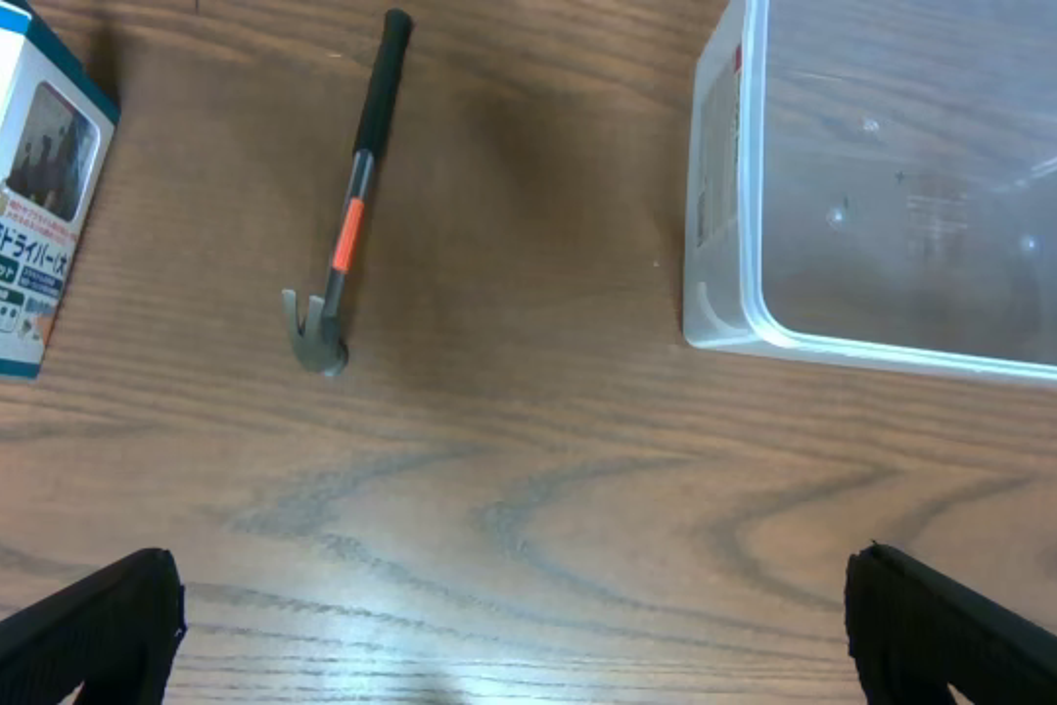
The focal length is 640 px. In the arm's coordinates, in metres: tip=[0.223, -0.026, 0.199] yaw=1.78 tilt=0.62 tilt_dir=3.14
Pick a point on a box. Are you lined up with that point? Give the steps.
Box: at (16, 126)
Going straight down, the gripper lands at: (462, 488)
Offset right in the image ≈ -0.171 m
Offset up in the image ≈ 0.134 m
Image right, in the arm's axes = (cos(yaw), sin(yaw)) = (cos(1.78), sin(1.78)) = (-0.208, 0.978)
Image up, in the arm's axes = (-sin(yaw), cos(yaw)) = (-0.978, -0.208)
Move = offset right × image right + offset up × image up = -0.171 × (-0.208, 0.978) + 0.134 × (-0.978, -0.208) = (-0.095, -0.195) m
Target = tip + move = (0.223, -0.026) + (-0.095, -0.195) = (0.128, -0.221) m
Distance to move = √((-0.095)² + (-0.195)²) = 0.217 m
Lined up (within 0.02 m)? 0.217 ≥ 0.02, so no
